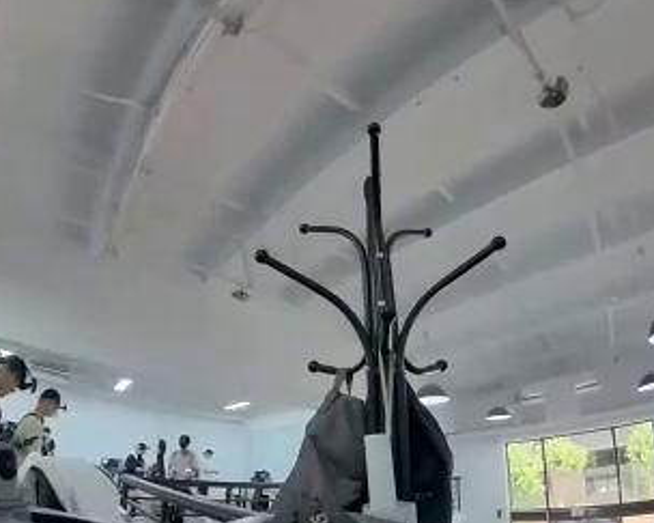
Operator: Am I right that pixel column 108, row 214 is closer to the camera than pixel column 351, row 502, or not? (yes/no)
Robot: no
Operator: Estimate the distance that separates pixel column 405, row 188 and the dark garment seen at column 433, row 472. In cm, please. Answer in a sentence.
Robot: The distance of pixel column 405, row 188 from the dark garment seen at column 433, row 472 is about 305 cm.
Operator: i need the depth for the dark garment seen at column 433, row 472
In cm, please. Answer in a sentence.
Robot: The distance between the lens and the dark garment seen at column 433, row 472 is 36 cm.
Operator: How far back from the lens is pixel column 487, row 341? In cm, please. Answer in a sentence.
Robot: Measured from the camera, pixel column 487, row 341 is 485 cm away.
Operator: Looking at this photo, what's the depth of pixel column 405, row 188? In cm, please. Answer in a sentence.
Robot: The range from the camera to pixel column 405, row 188 is 319 cm.
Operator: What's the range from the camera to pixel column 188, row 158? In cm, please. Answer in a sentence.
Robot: Pixel column 188, row 158 is at a depth of 270 cm.
